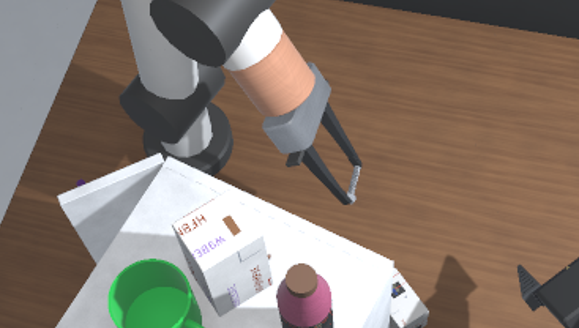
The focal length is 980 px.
How far off is the bottle @ column 305, row 309 from the box @ column 406, row 309?
Approx. 0.33m
Say how far pixel column 480, row 137 is from pixel column 417, row 201.
Approx. 0.13m
Work out which of the bottle @ column 305, row 309 and the box @ column 406, row 309 is closer to the camera.
The bottle
